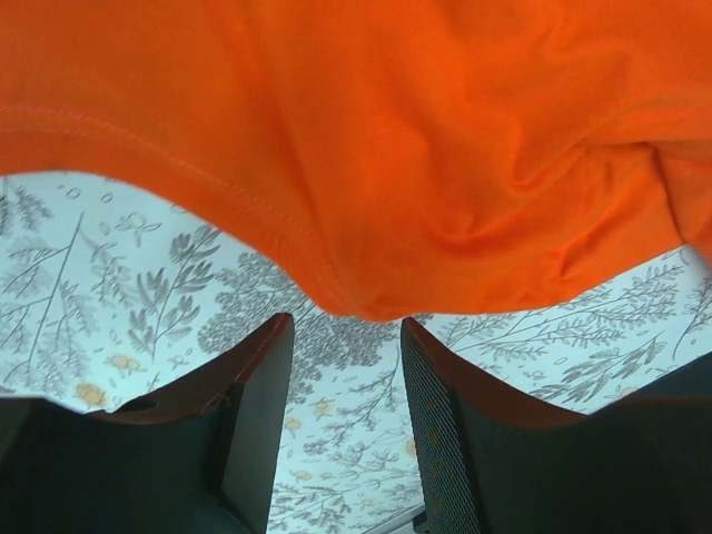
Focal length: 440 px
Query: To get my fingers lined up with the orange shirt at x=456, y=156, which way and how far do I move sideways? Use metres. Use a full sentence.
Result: The lateral offset of the orange shirt at x=456, y=156 from the gripper fingertips is 0.045 metres right.
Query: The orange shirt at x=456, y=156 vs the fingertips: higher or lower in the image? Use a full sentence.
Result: The orange shirt at x=456, y=156 is higher in the image.
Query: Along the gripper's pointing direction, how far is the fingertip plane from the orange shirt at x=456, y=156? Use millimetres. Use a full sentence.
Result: Moving straight along its axis, the tool tip reaches the level of the orange shirt at x=456, y=156 after 66 millimetres.
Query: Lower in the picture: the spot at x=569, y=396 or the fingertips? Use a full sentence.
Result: In the picture, the spot at x=569, y=396 appears lower than the fingertips.
